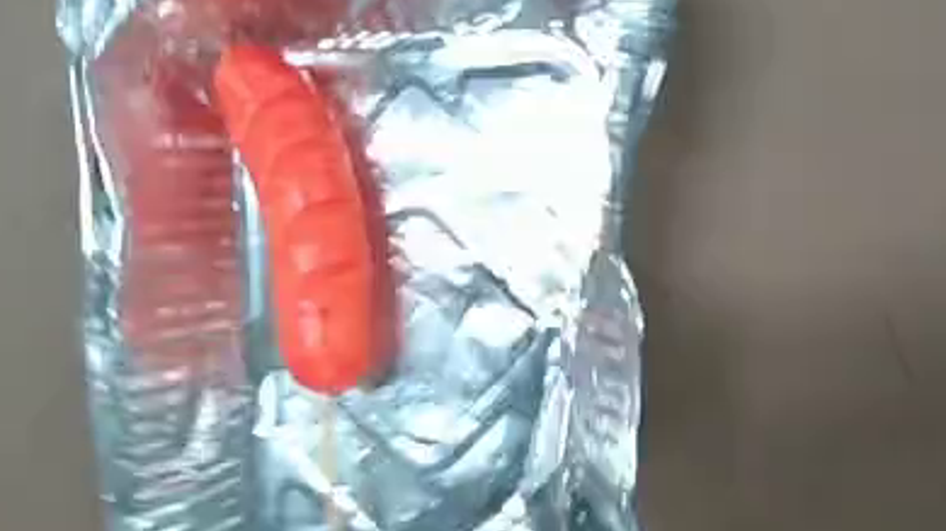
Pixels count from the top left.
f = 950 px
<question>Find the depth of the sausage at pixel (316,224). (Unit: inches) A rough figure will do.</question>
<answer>Approximately 10 inches.</answer>
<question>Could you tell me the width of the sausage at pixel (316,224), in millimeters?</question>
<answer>32 millimeters wide.</answer>
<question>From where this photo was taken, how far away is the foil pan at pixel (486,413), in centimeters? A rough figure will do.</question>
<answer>Roughly 27 centimeters from the viewpoint.</answer>
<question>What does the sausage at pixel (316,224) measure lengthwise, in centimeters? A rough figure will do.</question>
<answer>I'd say 10 centimeters.</answer>
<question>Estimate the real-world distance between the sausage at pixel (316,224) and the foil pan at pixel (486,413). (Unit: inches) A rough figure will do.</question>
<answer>About 3 inches.</answer>
